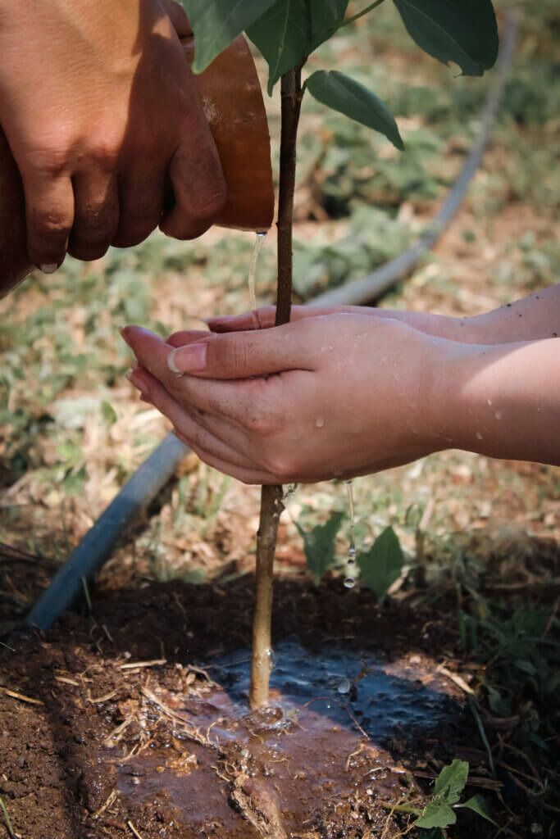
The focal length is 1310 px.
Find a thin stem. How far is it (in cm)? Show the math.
Position in the image: (284, 317)
Endpoints: (258, 705), (293, 70)
Apparent size = √((293 - 258)² + (705 - 70)²) = 636 px
True size ≈ 33.0 cm
Distance from the camera = focal length × true size / apparent size = 1310 × 33.0 / 636 = 68.0 cm
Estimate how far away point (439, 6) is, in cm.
59.7
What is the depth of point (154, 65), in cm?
59.5
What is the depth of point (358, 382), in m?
0.62
